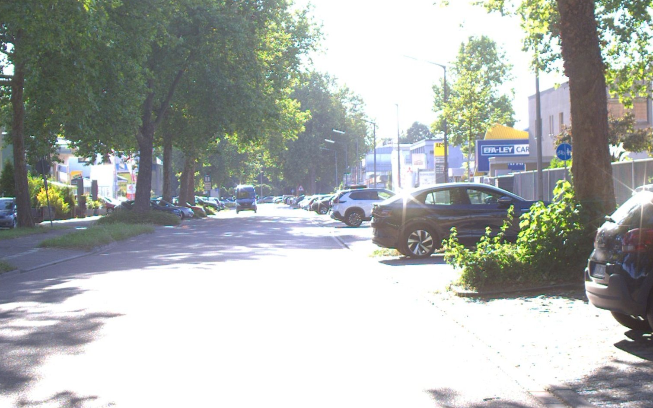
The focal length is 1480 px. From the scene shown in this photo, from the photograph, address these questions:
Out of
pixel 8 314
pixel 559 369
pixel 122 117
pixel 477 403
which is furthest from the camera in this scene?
pixel 122 117

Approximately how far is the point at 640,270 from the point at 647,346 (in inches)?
33.7

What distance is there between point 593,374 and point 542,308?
18.1 ft

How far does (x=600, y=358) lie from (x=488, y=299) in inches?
262

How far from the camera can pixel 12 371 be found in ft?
39.8

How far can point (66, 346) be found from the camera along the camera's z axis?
555 inches

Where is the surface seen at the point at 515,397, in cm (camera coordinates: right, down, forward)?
(135, 138, 1061)

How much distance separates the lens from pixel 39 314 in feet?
59.6

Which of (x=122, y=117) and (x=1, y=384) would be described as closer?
(x=1, y=384)

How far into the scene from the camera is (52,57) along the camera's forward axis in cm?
5091

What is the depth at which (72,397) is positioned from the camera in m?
10.4

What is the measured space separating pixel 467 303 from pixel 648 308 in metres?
5.99

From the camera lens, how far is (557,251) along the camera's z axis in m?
20.1

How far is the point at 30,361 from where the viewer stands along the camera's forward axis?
42.1 feet

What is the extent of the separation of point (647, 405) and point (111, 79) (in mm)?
51297

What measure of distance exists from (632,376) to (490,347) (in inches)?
108

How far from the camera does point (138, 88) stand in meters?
63.6

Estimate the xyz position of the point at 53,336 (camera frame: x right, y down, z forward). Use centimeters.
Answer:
(-279, 135, 1508)

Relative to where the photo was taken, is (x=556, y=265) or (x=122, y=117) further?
(x=122, y=117)

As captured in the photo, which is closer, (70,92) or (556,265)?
(556,265)

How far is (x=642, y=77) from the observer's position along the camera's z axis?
53.6 meters

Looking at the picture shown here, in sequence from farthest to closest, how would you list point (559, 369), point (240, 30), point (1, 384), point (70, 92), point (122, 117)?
point (240, 30) > point (122, 117) > point (70, 92) > point (559, 369) > point (1, 384)

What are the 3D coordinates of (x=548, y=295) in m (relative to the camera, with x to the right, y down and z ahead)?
(2.89, 1.18, 19.38)
